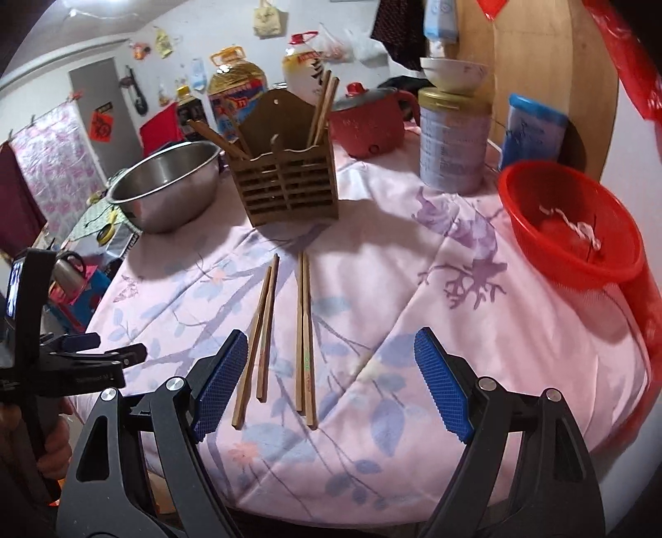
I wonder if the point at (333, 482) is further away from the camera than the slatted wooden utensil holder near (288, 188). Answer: no
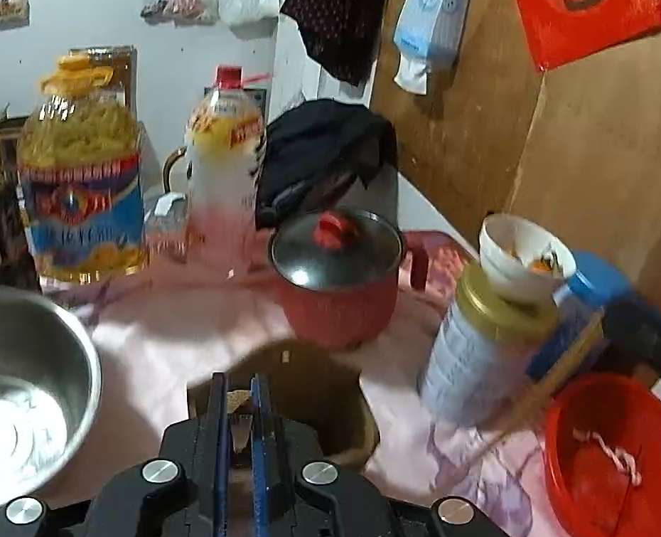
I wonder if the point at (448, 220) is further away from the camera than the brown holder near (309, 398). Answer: yes
